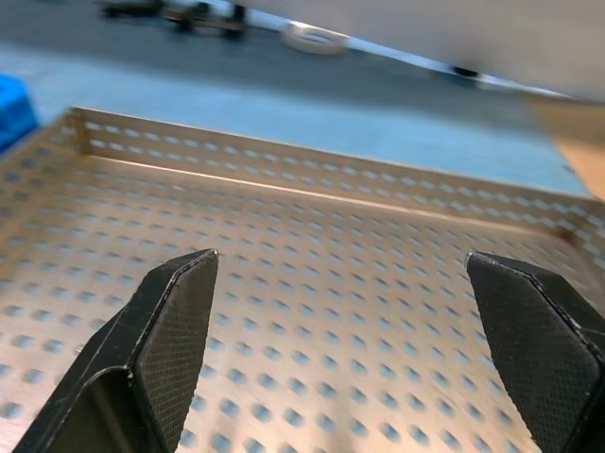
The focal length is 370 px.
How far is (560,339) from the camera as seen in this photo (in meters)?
0.066

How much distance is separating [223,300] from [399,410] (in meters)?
0.105

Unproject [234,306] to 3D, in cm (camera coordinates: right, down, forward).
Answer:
(-3.3, 4.4, 20.5)

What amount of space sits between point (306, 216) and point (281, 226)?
0.022m

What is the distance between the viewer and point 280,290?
217mm

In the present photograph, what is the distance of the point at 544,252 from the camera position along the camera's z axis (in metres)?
0.279

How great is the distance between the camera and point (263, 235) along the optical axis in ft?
0.811

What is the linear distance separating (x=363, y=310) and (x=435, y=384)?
0.171 feet

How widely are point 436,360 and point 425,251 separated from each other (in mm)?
84

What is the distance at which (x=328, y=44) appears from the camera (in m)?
0.542

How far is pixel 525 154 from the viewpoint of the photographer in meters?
0.387

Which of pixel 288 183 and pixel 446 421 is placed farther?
pixel 288 183

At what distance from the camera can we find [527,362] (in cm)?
7.4

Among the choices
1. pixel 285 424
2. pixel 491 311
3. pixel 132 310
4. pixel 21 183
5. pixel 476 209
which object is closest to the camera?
pixel 132 310

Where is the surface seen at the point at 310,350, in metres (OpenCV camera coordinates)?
(0.008, 0.063, 0.191)

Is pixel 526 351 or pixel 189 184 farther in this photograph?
pixel 189 184

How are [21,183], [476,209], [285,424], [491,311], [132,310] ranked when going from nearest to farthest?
[132,310]
[491,311]
[285,424]
[21,183]
[476,209]

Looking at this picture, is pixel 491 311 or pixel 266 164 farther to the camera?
pixel 266 164

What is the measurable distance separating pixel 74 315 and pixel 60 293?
0.061 feet

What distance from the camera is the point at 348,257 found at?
0.800 ft

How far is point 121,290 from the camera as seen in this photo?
20.3 cm

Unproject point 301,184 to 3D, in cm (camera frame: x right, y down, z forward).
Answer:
(0.5, -3.3, 28.7)
